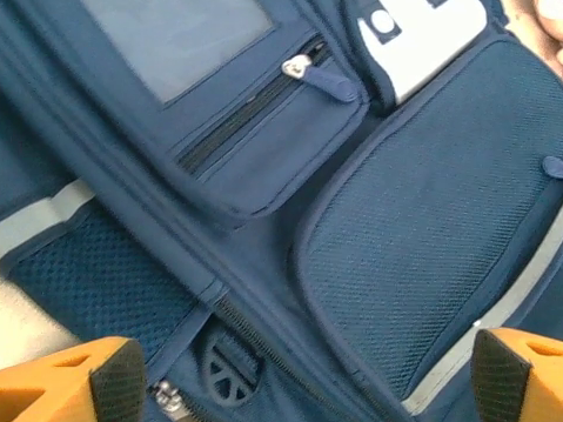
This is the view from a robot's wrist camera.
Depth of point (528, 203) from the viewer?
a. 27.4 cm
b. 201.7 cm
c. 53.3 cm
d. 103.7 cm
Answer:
a
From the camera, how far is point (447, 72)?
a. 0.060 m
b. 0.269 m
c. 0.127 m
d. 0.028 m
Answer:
b
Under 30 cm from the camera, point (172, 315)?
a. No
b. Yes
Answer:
b
